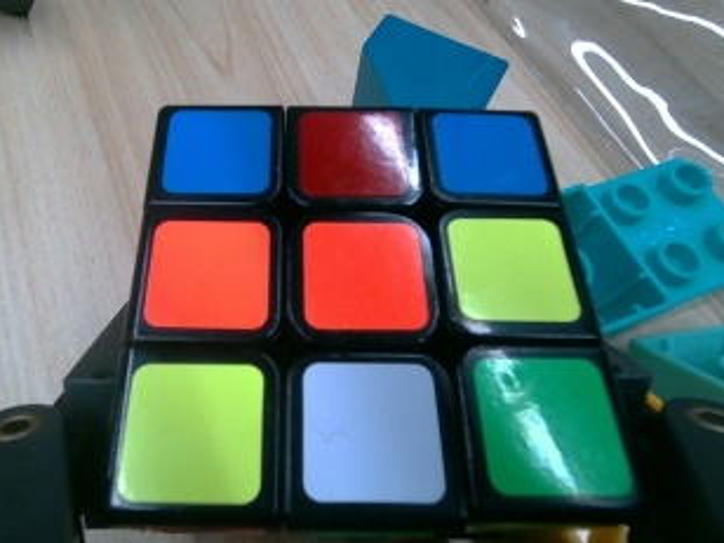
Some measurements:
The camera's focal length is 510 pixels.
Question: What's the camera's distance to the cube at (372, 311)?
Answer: The camera is 0.069 m from the cube at (372, 311).

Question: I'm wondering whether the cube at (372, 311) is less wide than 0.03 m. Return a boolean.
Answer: False

